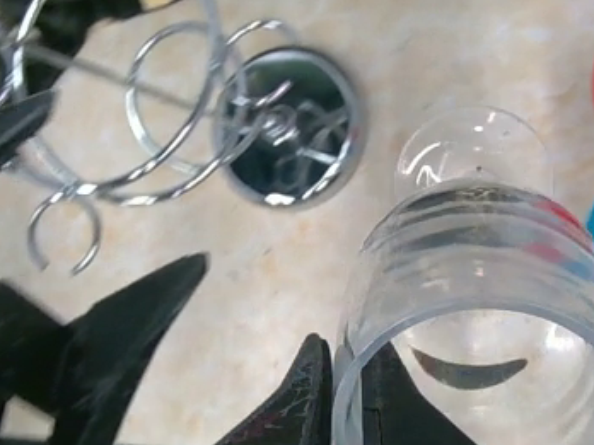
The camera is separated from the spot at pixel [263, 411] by ninety-nine millimetres.
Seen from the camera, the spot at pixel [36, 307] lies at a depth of three hundred eleven millimetres.
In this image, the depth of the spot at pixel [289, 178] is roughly five hundred ninety-five millimetres.
